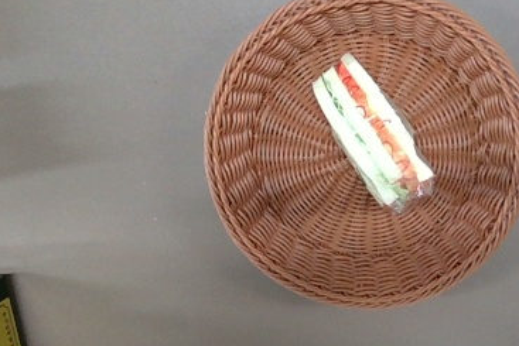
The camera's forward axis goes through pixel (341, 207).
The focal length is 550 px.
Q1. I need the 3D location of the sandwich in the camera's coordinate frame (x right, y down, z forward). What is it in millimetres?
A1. [25, -60, 439]

